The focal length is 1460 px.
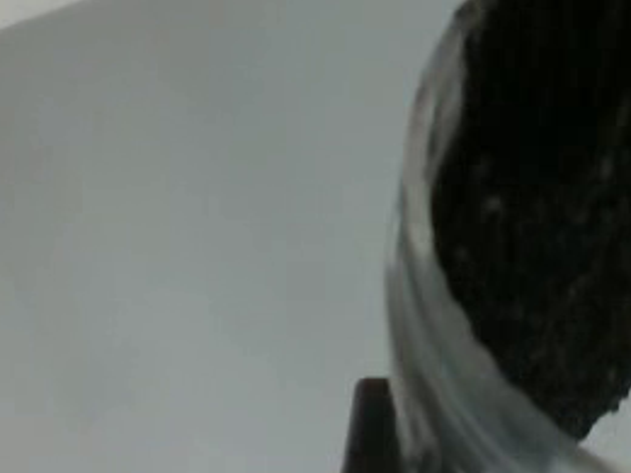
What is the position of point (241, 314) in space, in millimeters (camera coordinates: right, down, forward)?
(-51, 54, 1013)

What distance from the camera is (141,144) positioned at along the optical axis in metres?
1.014

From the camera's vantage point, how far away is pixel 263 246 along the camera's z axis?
1007 millimetres

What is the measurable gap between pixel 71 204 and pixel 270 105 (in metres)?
0.155

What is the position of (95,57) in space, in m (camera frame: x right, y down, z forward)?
(-0.149, -0.122, 1.014)

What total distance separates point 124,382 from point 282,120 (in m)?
0.214

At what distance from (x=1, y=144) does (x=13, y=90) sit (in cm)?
3.8

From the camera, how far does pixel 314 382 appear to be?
100.9 cm

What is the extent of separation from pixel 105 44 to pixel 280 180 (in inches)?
5.92

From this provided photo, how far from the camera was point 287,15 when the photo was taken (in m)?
0.994

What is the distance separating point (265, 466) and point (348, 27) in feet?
1.009

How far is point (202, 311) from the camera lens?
3.336 feet

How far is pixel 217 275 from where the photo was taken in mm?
1013

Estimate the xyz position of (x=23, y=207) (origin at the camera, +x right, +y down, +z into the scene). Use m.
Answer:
(-0.201, -0.020, 1.029)

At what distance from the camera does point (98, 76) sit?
1015mm

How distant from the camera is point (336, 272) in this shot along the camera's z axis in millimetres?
1001

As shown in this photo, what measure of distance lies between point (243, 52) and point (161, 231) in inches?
5.34

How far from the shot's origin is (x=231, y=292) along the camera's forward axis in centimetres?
101.3
